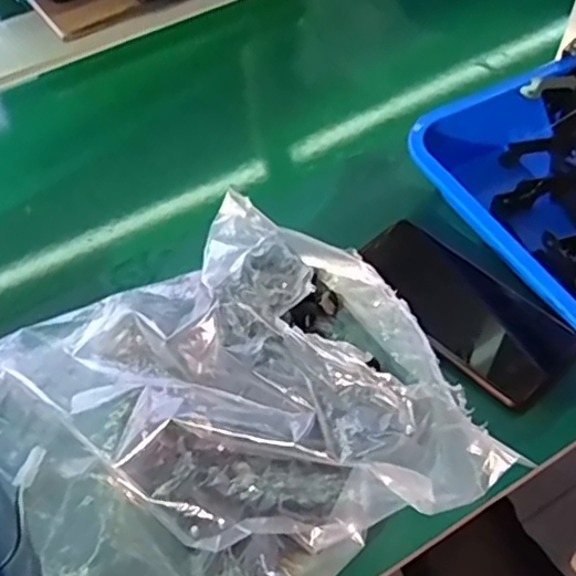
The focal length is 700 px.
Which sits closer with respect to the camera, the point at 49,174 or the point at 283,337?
the point at 283,337

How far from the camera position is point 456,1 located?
3.002 ft

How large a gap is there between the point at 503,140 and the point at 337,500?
15.08 inches

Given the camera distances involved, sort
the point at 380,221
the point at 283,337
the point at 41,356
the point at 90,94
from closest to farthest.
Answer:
the point at 283,337, the point at 41,356, the point at 380,221, the point at 90,94

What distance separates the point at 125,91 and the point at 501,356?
0.559 meters

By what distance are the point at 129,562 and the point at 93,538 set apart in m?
0.024

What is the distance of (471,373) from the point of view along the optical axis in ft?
1.479

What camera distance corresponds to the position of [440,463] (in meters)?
0.388

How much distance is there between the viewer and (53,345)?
46.3cm

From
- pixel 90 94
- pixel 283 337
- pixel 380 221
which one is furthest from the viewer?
pixel 90 94

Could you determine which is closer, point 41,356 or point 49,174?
point 41,356

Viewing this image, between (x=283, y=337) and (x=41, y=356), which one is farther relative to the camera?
(x=41, y=356)

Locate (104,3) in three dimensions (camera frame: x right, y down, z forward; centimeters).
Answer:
(-17.3, -26.5, 70.6)

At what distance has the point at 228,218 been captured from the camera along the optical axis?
1.524 ft

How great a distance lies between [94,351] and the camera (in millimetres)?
456

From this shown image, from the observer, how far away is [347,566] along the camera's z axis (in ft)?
1.249

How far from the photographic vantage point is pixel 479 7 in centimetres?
92.9

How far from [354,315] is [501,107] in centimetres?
22.6

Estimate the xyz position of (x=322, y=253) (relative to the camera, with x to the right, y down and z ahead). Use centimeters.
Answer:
(2.5, -2.2, 50.0)

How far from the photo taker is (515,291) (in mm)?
492

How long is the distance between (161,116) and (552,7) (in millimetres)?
518

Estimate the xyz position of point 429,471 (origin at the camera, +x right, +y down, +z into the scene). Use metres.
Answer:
(0.083, 0.108, 0.394)

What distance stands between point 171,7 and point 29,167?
0.297 metres
